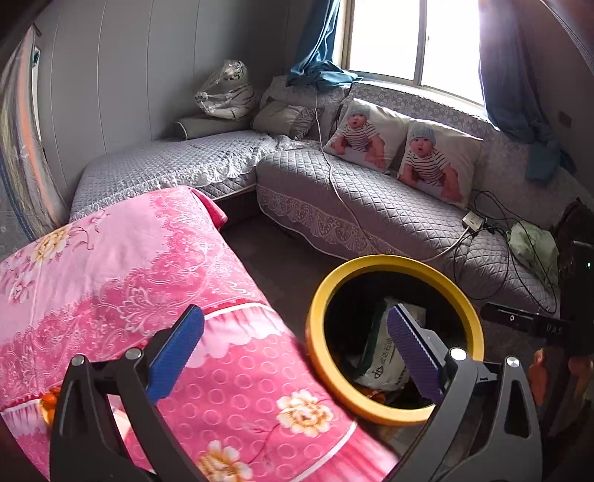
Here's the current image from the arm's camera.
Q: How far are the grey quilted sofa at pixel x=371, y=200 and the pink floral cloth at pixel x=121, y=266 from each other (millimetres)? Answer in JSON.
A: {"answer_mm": 728}
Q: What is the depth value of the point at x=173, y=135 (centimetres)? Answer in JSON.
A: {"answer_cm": 144.4}
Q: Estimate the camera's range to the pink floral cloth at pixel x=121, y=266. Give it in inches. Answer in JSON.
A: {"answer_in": 10.2}
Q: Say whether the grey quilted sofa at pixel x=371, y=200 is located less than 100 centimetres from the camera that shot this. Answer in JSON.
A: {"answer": true}
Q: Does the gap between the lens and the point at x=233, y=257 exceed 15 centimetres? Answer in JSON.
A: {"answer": true}
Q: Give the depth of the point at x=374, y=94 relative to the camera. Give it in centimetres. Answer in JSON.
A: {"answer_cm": 114.9}
